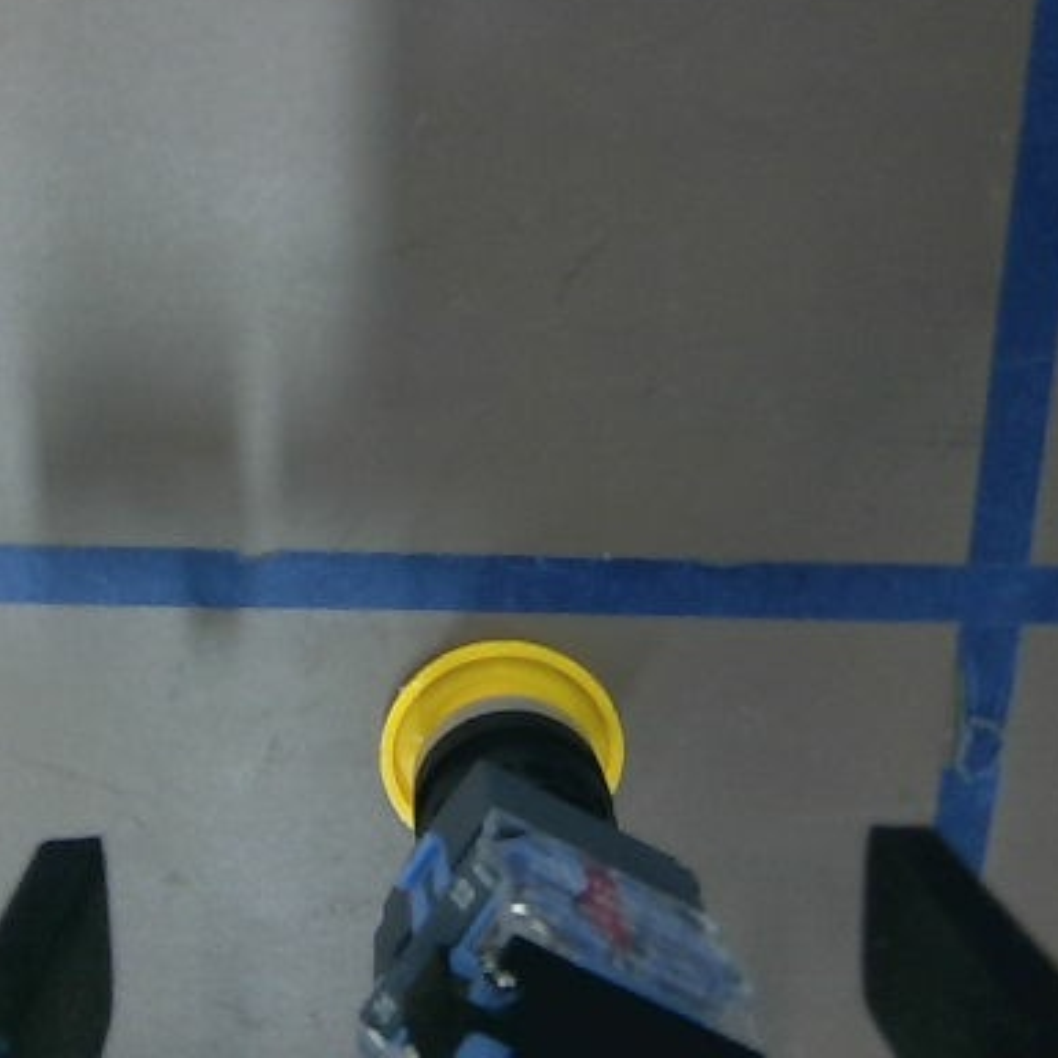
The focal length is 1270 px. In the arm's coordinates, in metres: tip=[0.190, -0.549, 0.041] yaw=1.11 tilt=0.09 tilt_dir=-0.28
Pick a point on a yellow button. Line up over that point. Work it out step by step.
Yellow button: at (526, 842)
Where the gripper would land: (477, 860)
Offset right in the picture ≈ 0.004 m
Offset up in the picture ≈ 0.007 m
Picture right, in the arm's axes = (cos(yaw), sin(yaw)) = (cos(1.11), sin(1.11)) = (0.445, 0.896)
Picture up, in the arm's axes = (-sin(yaw), cos(yaw)) = (-0.896, 0.445)
Move = offset right · picture right + offset up · picture up = 0.004 · (0.445, 0.896) + 0.007 · (-0.896, 0.445) = (-0.004, 0.007) m
Target = tip + move = (0.190, -0.549) + (-0.004, 0.007) = (0.186, -0.542) m
Distance to move = √((-0.004)² + 0.007²) = 0.008 m
Lined up to begin with (within 0.02 m)? 0.008 < 0.02, so yes
